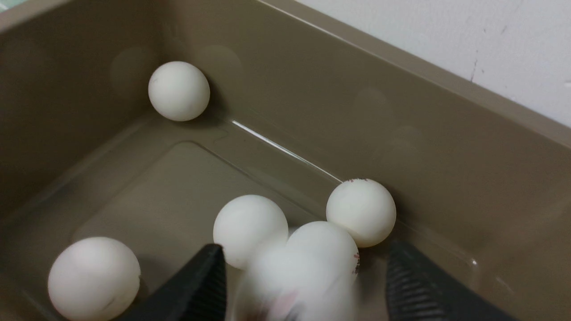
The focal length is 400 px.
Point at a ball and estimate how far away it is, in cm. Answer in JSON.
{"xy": [179, 89], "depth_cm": 26.5}
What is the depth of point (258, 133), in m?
0.298
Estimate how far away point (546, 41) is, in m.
0.188
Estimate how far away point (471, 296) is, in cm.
8.5
